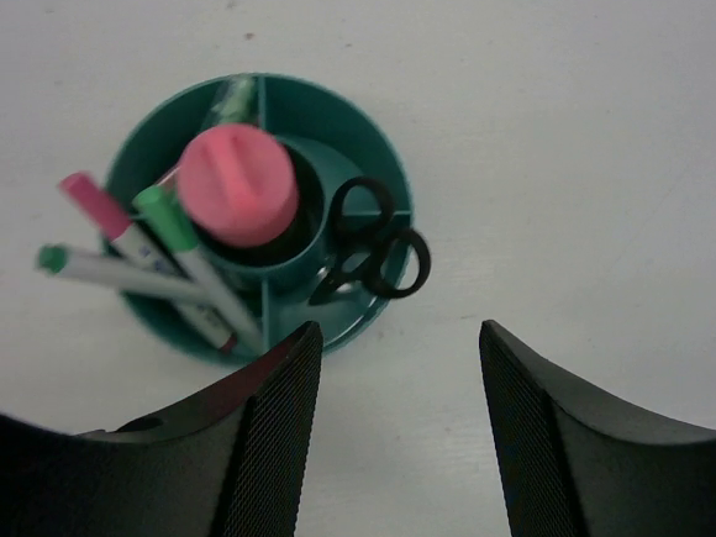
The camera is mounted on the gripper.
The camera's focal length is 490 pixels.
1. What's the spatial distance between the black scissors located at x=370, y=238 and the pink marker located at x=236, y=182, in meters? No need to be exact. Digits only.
0.08
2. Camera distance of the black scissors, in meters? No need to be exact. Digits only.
0.24
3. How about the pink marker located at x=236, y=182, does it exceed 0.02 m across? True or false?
true
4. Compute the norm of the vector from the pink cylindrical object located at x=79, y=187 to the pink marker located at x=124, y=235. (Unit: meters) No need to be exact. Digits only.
0.03
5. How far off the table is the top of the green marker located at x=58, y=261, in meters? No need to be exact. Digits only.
0.14
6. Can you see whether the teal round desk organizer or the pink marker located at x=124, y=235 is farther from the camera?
teal round desk organizer
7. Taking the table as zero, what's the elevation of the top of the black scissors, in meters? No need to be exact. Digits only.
0.11
